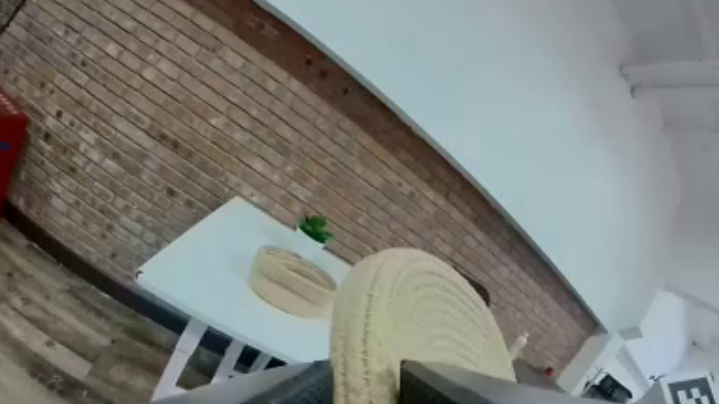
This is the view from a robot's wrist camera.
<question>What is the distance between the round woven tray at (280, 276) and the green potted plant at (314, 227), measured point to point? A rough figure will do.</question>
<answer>That's roughly 35 cm.</answer>
